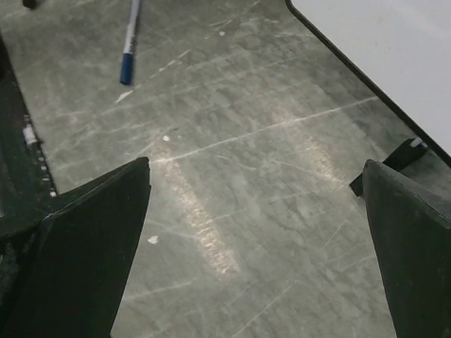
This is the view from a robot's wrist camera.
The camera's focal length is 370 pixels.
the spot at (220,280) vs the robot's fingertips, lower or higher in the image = lower
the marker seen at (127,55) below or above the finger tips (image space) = above
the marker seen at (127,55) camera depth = 0.458 metres
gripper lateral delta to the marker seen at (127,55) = left 0.171 metres
